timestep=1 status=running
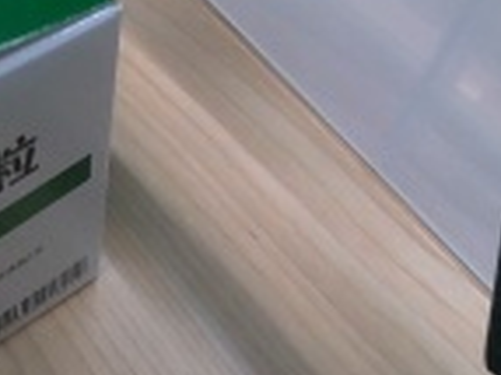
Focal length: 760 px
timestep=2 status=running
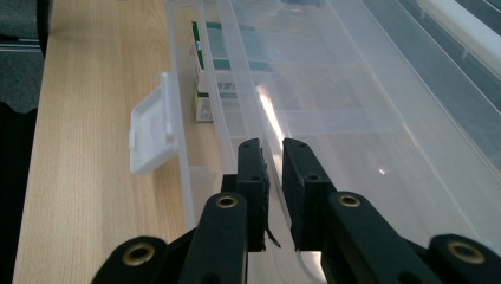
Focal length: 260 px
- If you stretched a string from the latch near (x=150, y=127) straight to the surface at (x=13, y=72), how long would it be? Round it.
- 129 centimetres
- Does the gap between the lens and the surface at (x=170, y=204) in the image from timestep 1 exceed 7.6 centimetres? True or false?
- True
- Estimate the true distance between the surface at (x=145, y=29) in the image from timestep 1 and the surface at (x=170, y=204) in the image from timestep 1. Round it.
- 5 centimetres
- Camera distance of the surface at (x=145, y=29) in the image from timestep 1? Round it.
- 20 centimetres
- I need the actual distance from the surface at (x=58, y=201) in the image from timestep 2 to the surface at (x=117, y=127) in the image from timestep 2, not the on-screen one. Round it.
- 9 centimetres
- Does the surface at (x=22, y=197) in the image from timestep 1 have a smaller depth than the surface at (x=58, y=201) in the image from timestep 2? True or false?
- True
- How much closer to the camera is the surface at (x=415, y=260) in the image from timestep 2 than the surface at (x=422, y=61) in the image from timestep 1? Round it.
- 16 centimetres
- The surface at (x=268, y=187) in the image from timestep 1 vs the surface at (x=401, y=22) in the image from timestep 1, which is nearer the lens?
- The surface at (x=268, y=187) in the image from timestep 1
